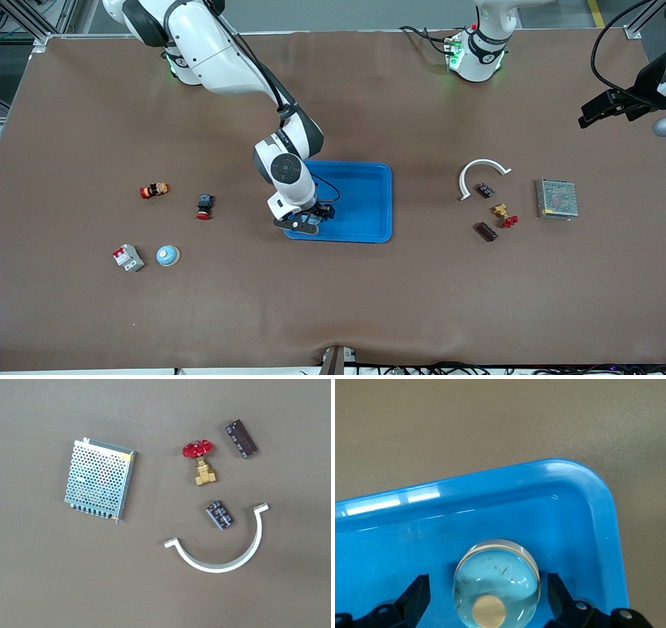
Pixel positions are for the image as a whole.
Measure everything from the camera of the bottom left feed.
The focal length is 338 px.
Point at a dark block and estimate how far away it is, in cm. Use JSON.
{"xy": [240, 438], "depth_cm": 56.9}
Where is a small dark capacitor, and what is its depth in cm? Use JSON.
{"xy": [219, 515], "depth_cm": 59.9}
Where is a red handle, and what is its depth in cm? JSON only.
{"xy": [197, 448], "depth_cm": 56.2}
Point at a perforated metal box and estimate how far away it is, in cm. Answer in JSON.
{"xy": [99, 478], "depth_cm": 58.9}
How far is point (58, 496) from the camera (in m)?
0.629
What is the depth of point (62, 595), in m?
0.672
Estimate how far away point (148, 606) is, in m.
0.669
